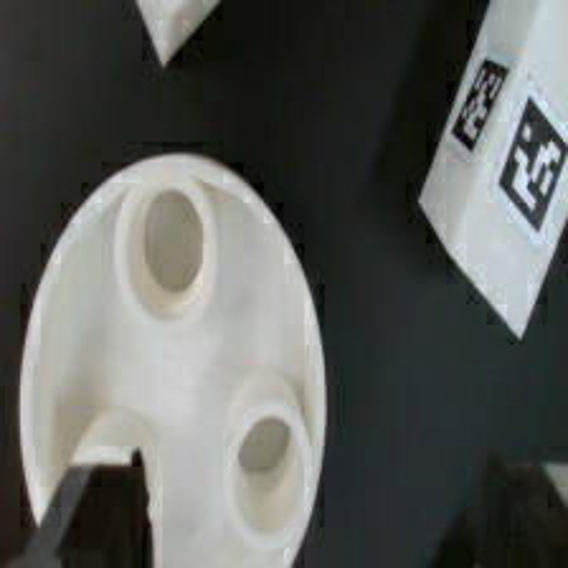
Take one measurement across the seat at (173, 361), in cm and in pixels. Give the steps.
Physical size: about 9.7 cm
Opposite edges: (24, 361), (323, 361)
Size in the image = 323 - 24 = 299 px
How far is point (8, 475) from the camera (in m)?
0.159
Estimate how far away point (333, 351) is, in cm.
17.4
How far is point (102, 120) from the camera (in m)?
0.151
